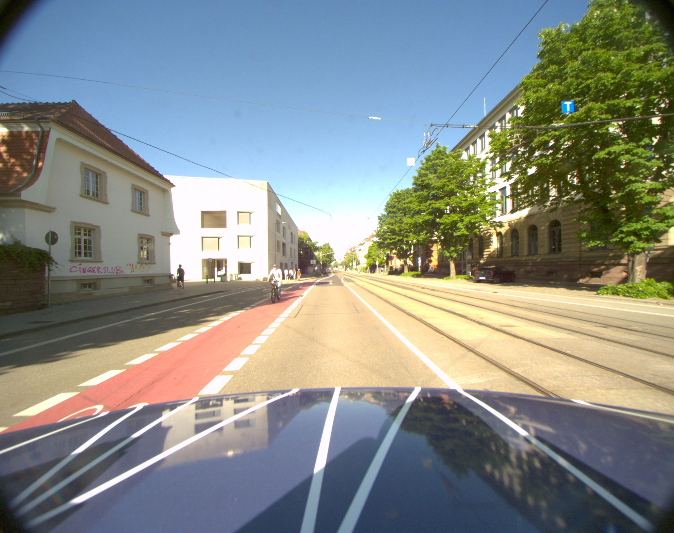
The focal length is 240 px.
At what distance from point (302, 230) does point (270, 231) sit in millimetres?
45746

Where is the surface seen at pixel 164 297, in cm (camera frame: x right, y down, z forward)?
(-1049, 171, 1426)

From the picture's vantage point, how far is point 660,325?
6.44m

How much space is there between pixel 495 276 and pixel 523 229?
302 inches

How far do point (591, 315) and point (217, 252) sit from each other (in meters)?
35.2

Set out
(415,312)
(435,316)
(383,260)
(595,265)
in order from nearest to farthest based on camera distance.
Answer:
(435,316), (415,312), (595,265), (383,260)

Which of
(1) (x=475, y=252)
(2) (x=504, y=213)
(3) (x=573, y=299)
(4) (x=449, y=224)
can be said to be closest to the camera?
(3) (x=573, y=299)

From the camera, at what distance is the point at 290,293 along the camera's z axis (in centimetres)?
1628

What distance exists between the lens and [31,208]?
971 cm

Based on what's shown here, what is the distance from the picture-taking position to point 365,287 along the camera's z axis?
19.4m

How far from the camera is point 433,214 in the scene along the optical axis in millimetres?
25501

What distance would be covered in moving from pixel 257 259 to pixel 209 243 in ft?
22.9

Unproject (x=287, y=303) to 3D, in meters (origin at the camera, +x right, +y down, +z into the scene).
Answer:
(-2.49, 1.70, 11.69)

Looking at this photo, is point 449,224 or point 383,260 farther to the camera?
point 383,260

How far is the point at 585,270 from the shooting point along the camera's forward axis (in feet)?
58.9

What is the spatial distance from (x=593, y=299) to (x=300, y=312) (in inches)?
553

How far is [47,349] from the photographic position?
18.1 ft

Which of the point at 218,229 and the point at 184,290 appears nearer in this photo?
the point at 184,290

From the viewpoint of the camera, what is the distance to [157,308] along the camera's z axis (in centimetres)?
1130

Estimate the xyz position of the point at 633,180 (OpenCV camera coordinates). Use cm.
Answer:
(1197, -359, 961)

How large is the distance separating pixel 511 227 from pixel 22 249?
35.0 meters

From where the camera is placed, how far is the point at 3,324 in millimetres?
7682
